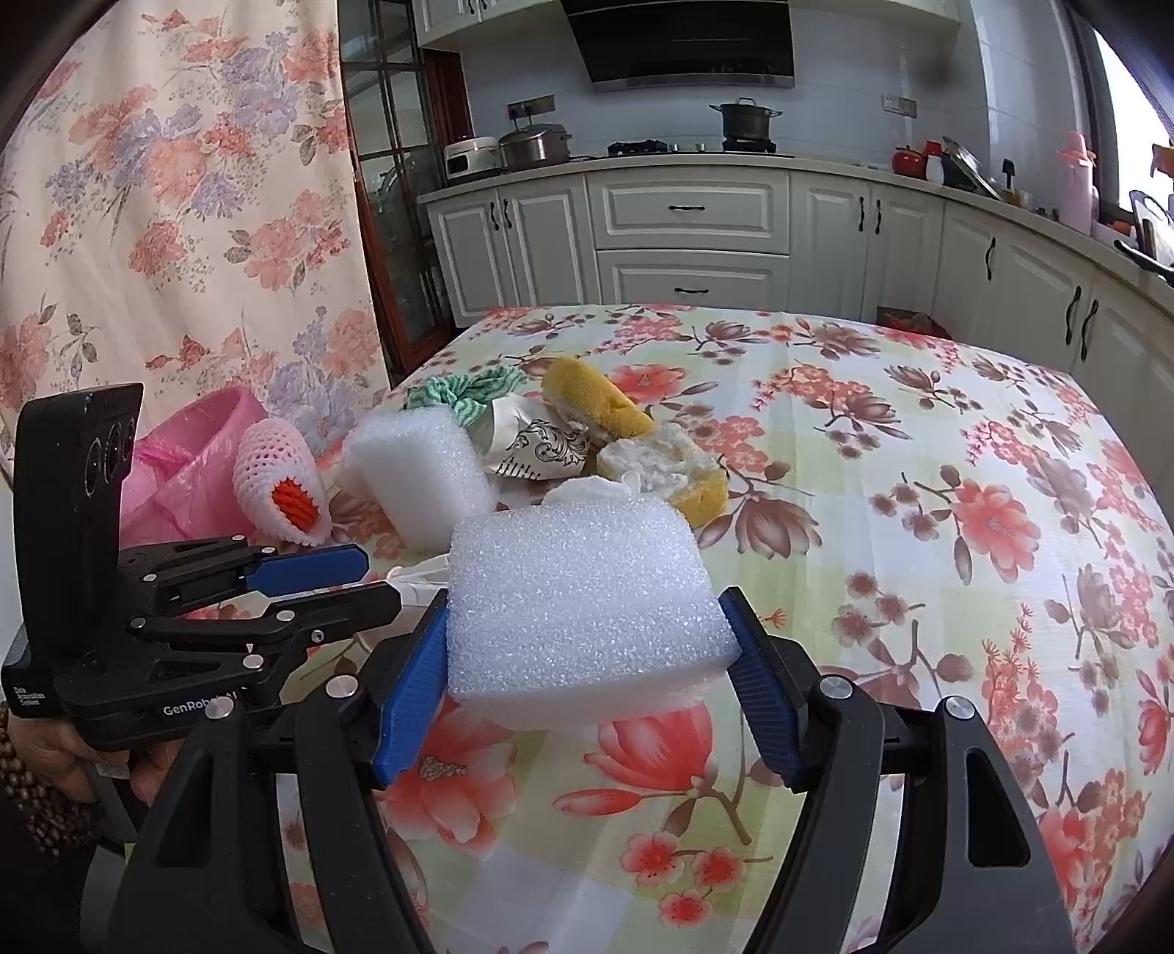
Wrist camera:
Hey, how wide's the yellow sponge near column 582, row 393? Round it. Around 3cm.
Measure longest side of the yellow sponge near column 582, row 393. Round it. Around 6cm.
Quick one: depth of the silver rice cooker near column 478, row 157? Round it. Around 163cm.
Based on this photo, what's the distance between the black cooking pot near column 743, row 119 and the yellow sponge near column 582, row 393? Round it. Around 176cm.
